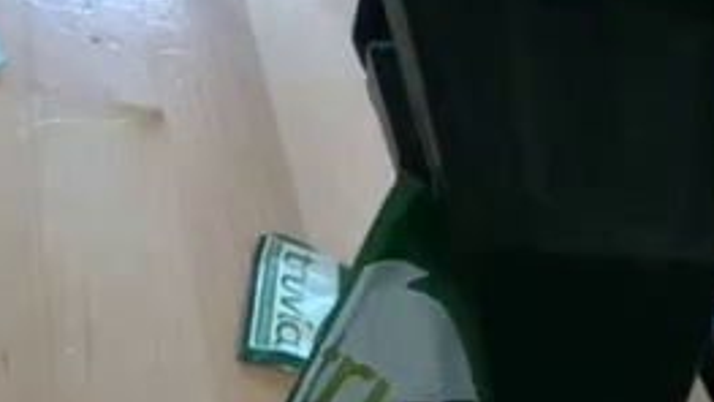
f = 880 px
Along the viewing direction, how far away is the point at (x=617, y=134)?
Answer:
That's 9.4 cm.
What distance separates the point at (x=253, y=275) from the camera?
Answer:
That's 29.4 cm.
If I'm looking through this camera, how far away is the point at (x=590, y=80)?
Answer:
Looks like 9.3 cm.
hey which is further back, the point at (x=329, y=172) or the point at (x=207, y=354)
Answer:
It would be the point at (x=329, y=172).
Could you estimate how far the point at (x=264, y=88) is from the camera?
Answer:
Maybe 36.1 cm.
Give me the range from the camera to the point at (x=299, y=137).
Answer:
It's roughly 35.2 cm from the lens.
